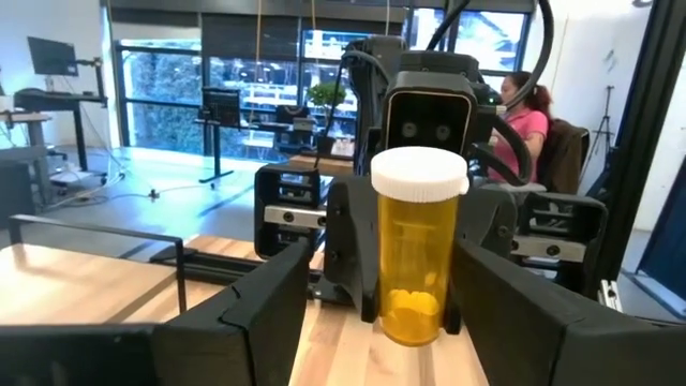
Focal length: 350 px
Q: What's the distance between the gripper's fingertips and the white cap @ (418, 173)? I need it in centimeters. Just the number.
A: 3.1
